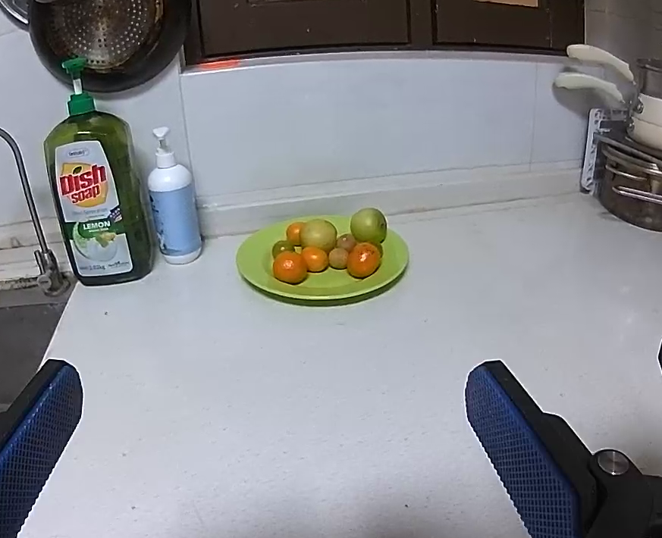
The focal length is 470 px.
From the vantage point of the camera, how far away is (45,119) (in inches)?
21.64

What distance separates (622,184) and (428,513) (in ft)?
2.15

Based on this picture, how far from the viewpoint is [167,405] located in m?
0.39

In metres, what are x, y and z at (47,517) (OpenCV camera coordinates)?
(-0.205, 0.196, 0.267)

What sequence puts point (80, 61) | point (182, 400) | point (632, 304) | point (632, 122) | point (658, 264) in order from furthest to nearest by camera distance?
point (632, 122)
point (658, 264)
point (632, 304)
point (80, 61)
point (182, 400)

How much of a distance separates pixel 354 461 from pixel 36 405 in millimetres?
296

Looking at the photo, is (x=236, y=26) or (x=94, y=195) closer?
(x=94, y=195)

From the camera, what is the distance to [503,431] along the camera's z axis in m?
0.10

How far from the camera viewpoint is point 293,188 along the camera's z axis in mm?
702

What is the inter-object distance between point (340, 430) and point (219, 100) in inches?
18.50

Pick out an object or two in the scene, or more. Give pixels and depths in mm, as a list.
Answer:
- green plate (385, 276): 549 mm
- pump bottle (174, 210): 575 mm
- dish soap bottle (99, 202): 509 mm
- white desk (280, 399): 402 mm

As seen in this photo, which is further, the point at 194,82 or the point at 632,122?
the point at 632,122

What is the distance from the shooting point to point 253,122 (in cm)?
63.7

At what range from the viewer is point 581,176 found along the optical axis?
80.2cm

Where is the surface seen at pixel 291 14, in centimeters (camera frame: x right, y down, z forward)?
(-5.2, -38.7, 63.3)

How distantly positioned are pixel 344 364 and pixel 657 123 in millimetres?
648

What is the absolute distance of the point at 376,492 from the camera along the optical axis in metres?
0.31

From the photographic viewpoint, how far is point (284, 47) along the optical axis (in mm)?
656
